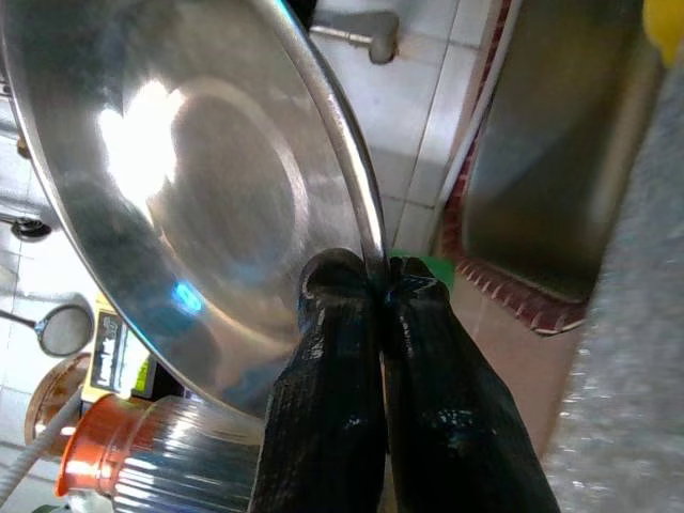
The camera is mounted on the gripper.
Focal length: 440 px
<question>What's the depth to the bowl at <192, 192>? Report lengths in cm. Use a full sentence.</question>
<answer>The bowl at <192, 192> lies at roughly 18.6 centimeters from the camera.</answer>
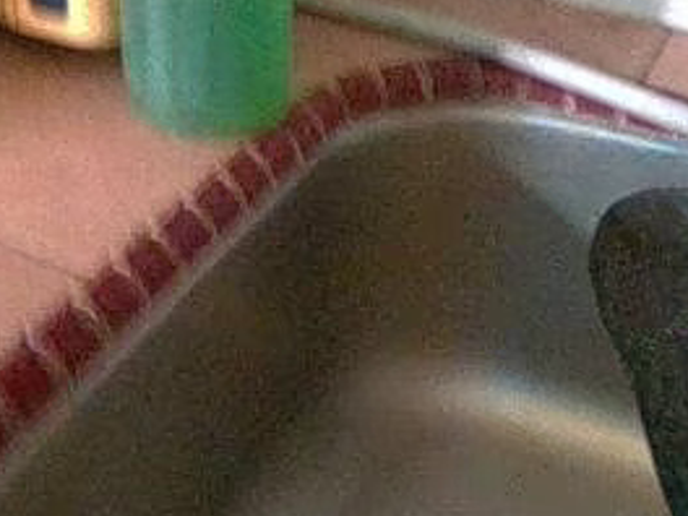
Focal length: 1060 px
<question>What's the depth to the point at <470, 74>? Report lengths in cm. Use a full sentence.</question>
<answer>The point at <470, 74> lies at roughly 41.8 centimeters from the camera.</answer>
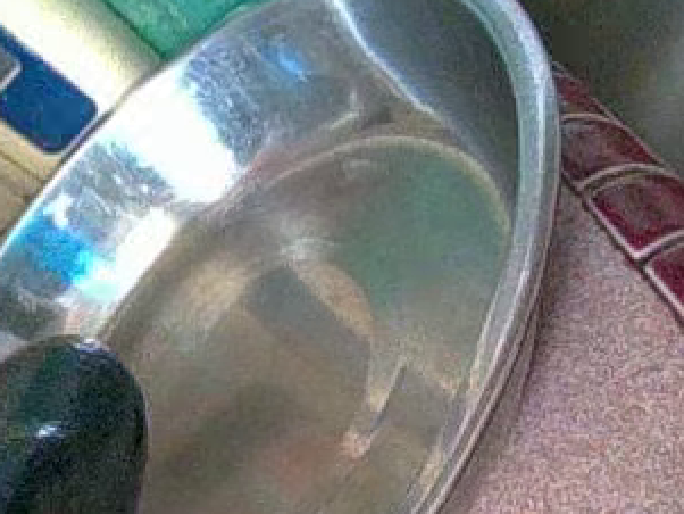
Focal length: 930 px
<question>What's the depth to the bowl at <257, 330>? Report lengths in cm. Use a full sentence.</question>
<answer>The bowl at <257, 330> lies at roughly 19.3 centimeters from the camera.</answer>
